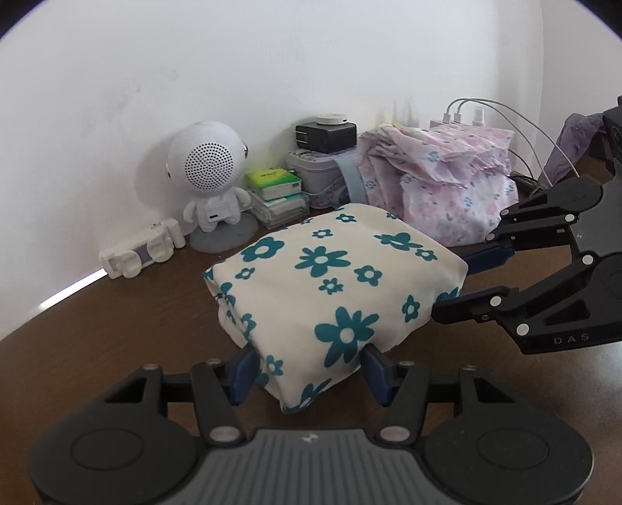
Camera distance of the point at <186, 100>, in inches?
10.0 in.

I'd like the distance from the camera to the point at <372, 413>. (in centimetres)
16.0 cm.

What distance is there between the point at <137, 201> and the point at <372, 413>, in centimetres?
32.0 cm.

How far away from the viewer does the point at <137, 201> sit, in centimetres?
28.5 cm.

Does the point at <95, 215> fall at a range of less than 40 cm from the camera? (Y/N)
Y.

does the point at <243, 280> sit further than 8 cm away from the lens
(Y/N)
Y.

